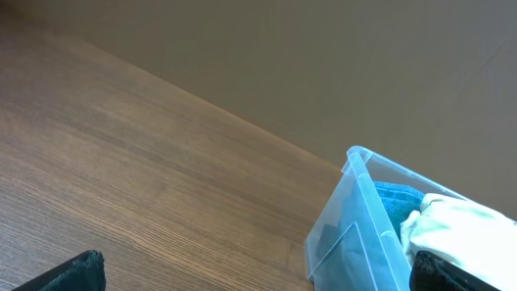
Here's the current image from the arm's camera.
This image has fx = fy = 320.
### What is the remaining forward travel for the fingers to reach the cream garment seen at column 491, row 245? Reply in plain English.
Along where the gripper points, the separation between its tips and the cream garment seen at column 491, row 245 is 16cm.

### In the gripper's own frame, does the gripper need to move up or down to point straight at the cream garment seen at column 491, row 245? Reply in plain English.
In the tool frame, pointing straight at the cream garment seen at column 491, row 245 requires the gripper to move down.

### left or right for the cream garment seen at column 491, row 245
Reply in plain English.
In this image, the cream garment seen at column 491, row 245 sits on the gripper's right.

